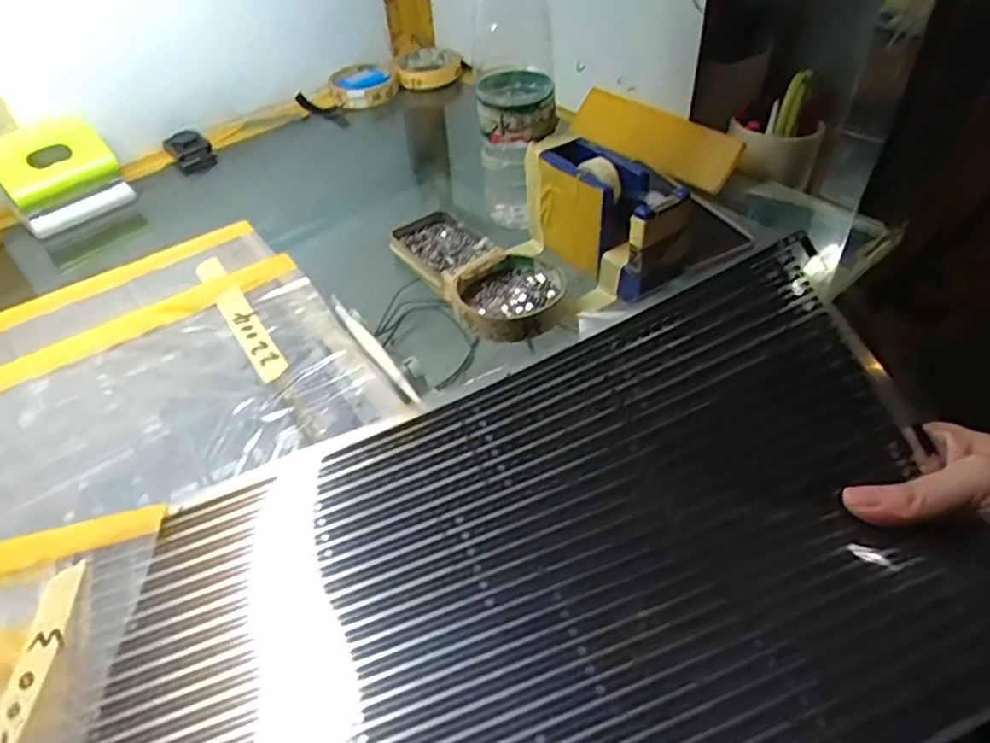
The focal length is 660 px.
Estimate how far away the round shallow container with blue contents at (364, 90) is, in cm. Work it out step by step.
Endpoints: (329, 86), (399, 86)
Actual size ≈ 8.6 cm
Size in the image = 399 − 329 = 70 px
Distance from the camera = focal length × actual size ÷ size in the image = 660 × 8.6 ÷ 70 = 81.1 cm
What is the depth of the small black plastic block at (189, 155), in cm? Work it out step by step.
Endpoints: (177, 131), (205, 170)
Actual size ≈ 5.4 cm
Size in the image = √((205 − 177)² + (170 − 131)²) = 48 px
Distance from the camera = focal length × actual size ÷ size in the image = 660 × 5.4 ÷ 48 = 74.3 cm
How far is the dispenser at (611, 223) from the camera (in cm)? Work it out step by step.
Endpoints: (614, 152), (614, 298)
Actual size ≈ 11.0 cm
Size in the image = 298 − 152 = 146 px
Distance from the camera = focal length × actual size ÷ size in the image = 660 × 11.0 ÷ 146 = 49.7 cm
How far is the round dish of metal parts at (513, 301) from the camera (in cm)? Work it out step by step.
Endpoints: (444, 294), (565, 294)
Actual size ≈ 9.1 cm
Size in the image = 565 − 444 = 121 px
Distance from the camera = focal length × actual size ÷ size in the image = 660 × 9.1 ÷ 121 = 49.6 cm
